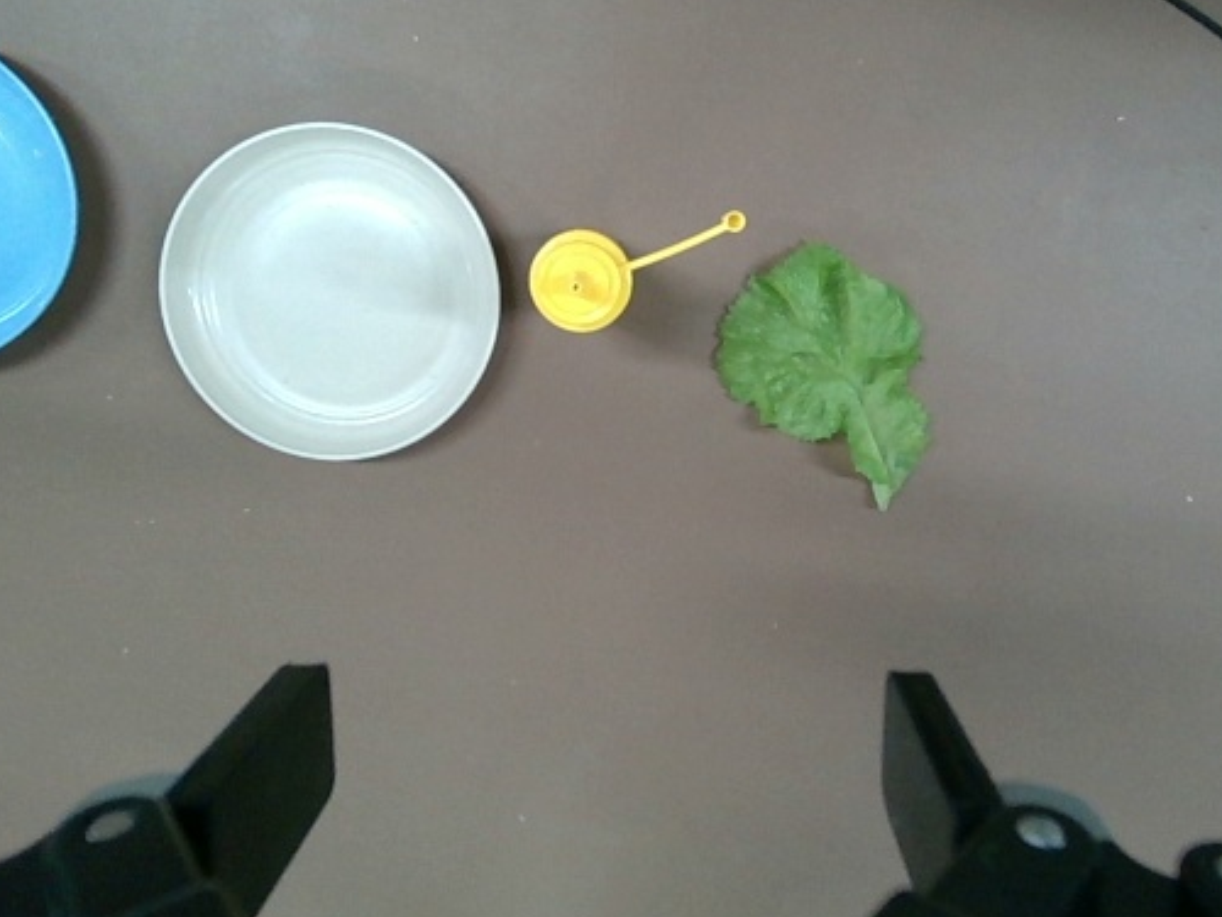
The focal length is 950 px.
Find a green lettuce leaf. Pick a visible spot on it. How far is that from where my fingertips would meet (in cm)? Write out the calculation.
Where the fingertips would meet: at (615, 693), depth ≈ 16.4 cm
Green lettuce leaf: at (822, 343), depth ≈ 58.1 cm
Ahead = object depth − fingertip depth = 58.1 − 16.4 = 41.7 cm
Right of the fingertips ≈ 9.9 cm
Down from the fingertips ≈ -6.3 cm
Distance = √(ahead² + right² + down²) = √(41.7² + 9.9² + (-6.3)²) = 43.3 cm
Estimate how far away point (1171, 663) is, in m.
0.631
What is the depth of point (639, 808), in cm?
63.1
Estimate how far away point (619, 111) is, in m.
0.571
